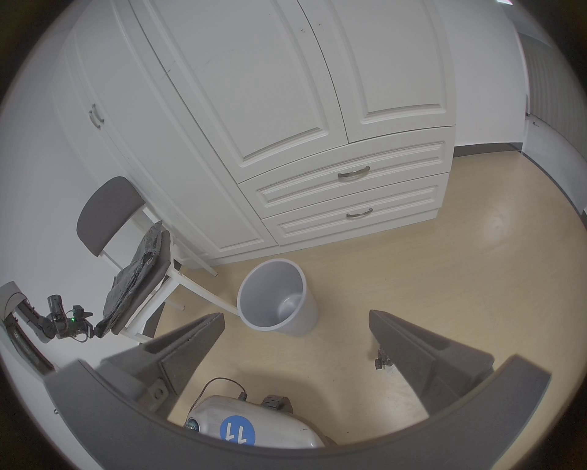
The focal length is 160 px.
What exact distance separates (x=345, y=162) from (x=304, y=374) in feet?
2.391

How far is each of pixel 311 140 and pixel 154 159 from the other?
0.585 metres

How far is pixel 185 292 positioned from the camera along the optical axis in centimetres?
94.4

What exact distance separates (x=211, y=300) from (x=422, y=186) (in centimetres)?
94.5

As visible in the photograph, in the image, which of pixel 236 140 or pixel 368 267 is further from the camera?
pixel 368 267

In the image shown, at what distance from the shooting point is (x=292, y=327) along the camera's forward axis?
1.346ft

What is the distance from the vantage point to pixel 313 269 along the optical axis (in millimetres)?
718

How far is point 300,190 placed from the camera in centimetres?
55.4

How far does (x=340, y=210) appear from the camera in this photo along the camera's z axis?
0.610m

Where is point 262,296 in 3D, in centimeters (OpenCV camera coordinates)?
(-11.2, 22.7, 56.0)

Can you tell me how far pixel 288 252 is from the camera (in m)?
0.839

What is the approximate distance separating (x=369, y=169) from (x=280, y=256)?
59.2 cm

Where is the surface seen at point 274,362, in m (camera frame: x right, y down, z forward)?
(-0.072, 0.483, 0.499)

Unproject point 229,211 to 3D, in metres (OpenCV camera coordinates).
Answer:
(-0.266, -0.102, 0.634)

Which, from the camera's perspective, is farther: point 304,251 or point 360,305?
point 304,251

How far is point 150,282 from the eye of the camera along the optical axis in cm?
37.3

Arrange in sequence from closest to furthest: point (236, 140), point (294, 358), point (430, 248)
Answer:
point (236, 140), point (294, 358), point (430, 248)

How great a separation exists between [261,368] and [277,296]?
0.991 feet

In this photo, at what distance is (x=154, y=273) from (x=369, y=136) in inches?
30.80

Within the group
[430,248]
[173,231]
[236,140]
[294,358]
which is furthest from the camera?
[173,231]

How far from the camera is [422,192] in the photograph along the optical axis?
510 millimetres

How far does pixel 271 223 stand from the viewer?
0.680 m

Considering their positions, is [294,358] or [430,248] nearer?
[294,358]
